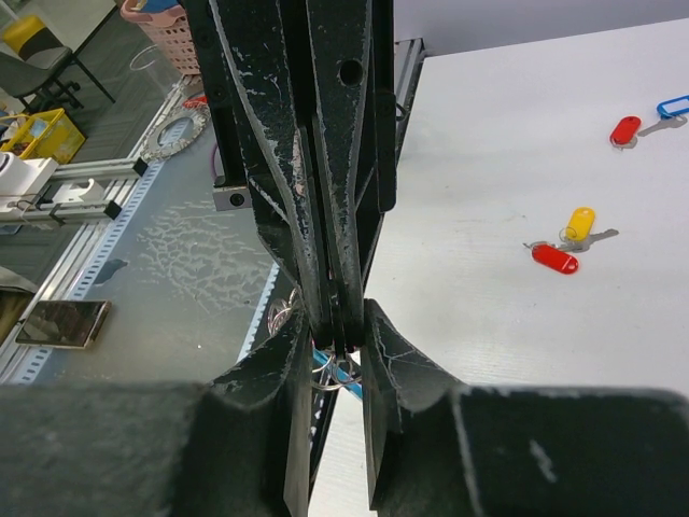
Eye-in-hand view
- How far is pixel [374, 75] away from pixel [530, 16]?
(A) 0.68m (B) 2.84m (C) 1.39m
- A
- What is the depth value of pixel [254, 368]?
(A) 0.09m (B) 0.04m
- A
- Looking at this photo, what's the depth of pixel [341, 251]?
(A) 0.24m (B) 0.11m
- B
- Work out how far pixel [93, 276] is from the camera's viewpoint.
(A) 2.35m (B) 4.31m (C) 1.29m (D) 0.70m
- D
- distance from pixel [93, 276] to pixel [311, 293]?
(A) 0.35m (B) 0.08m (C) 0.17m (D) 0.72m
- D
